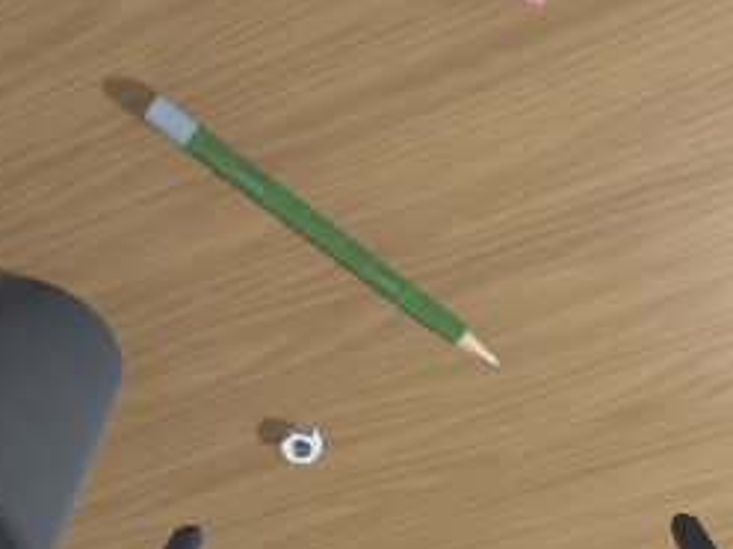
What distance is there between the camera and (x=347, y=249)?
0.222 m

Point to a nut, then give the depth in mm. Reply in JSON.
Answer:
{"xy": [302, 450], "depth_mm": 262}

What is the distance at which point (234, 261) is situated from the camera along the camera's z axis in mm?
236

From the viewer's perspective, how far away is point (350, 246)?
223 millimetres

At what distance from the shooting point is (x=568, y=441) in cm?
25.5

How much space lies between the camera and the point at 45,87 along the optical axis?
21.9 centimetres

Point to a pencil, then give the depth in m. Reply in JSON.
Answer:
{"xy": [305, 222], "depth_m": 0.220}

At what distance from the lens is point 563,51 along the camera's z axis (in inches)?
8.01

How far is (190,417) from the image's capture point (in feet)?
0.859

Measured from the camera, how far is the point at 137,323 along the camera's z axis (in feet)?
0.812
